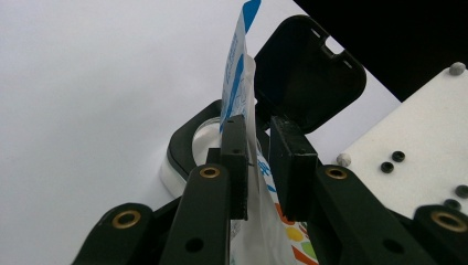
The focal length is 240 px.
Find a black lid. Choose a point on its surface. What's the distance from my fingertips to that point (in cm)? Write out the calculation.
Where the fingertips would meet: at (255, 136), depth ≈ 11.2 cm
Black lid: at (309, 80), depth ≈ 17.1 cm
Forward = object depth − fingertip depth = 17.1 − 11.2 = 5.9 cm
Right of the fingertips ≈ 4.4 cm
Down from the fingertips ≈ -4.0 cm
Distance = √(forward² + right² + down²) = √(5.9² + 4.4² + (-4.0)²) = 8.4 cm
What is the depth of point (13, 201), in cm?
18.7
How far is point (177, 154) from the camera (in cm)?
16.6
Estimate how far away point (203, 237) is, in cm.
5.0
